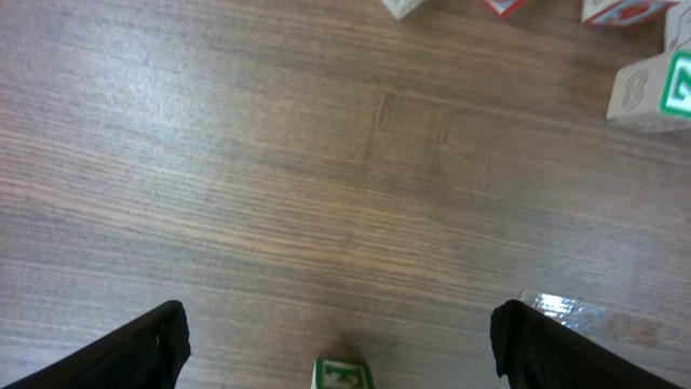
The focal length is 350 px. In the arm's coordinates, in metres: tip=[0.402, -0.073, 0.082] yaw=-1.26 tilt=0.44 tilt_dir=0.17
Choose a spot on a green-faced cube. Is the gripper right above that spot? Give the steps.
Green-faced cube: at (653, 92)
Going straight down, the gripper lands at: (333, 254)
Error right in the picture ≈ 0.154 m
Error up in the picture ≈ 0.083 m
Picture right, in the arm's axes = (cos(yaw), sin(yaw)) = (cos(-1.26), sin(-1.26)) = (0.306, -0.952)
Picture up, in the arm's axes = (-sin(yaw), cos(yaw)) = (0.952, 0.306)
Move = error right × picture right + error up × picture up = 0.154 × (0.306, -0.952) + 0.083 × (0.952, 0.306) = (0.126, -0.121) m
Goal = tip + move = (0.402, -0.073) + (0.126, -0.121) = (0.528, -0.194) m
Distance to move = √(0.126² + (-0.121)²) = 0.175 m
Lined up (within 0.02 m)? 0.175 ≥ 0.02, so no
